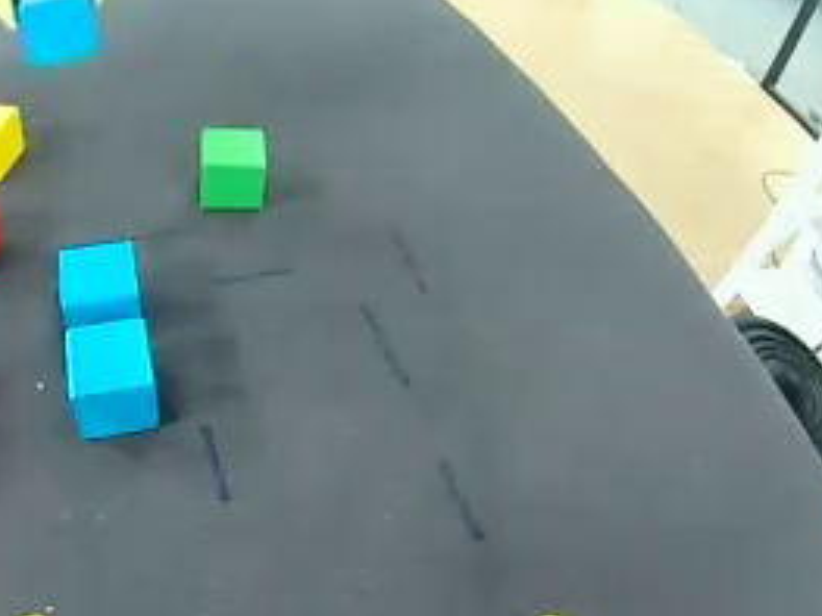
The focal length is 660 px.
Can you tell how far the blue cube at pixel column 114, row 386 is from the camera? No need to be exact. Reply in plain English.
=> 22 centimeters, roughly.
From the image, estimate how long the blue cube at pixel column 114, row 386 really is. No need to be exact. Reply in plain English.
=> My estimate is 4 centimeters.
